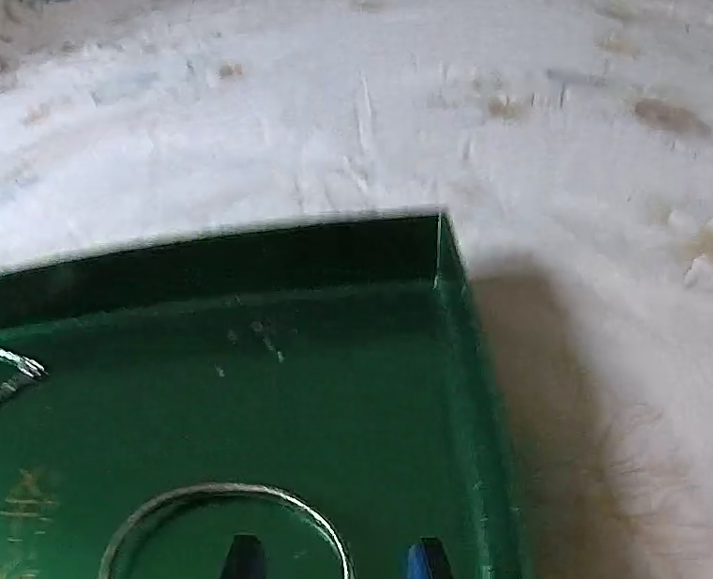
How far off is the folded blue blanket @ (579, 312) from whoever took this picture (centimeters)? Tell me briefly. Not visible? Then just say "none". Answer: none
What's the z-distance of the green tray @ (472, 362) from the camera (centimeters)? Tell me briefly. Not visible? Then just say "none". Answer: The distance from the camera to the green tray @ (472, 362) is 16.1 cm.
